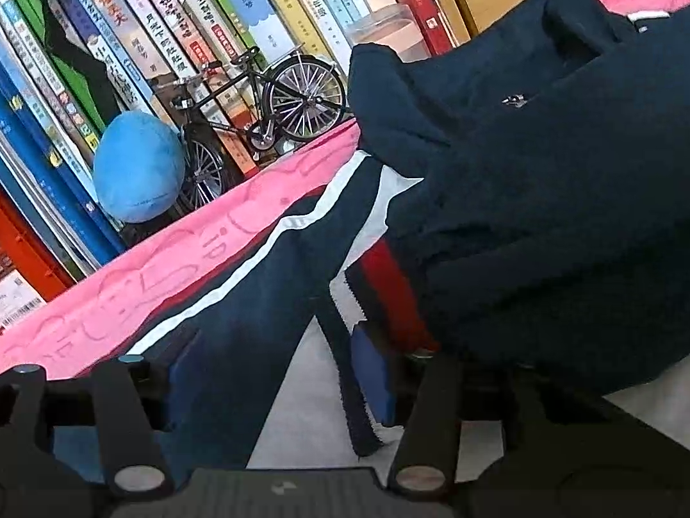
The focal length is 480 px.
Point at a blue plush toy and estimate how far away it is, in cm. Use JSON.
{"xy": [139, 161], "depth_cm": 30.4}
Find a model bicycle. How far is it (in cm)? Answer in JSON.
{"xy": [300, 95], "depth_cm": 36.0}
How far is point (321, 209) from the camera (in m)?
0.240
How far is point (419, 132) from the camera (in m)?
0.214
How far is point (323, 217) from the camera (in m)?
0.234
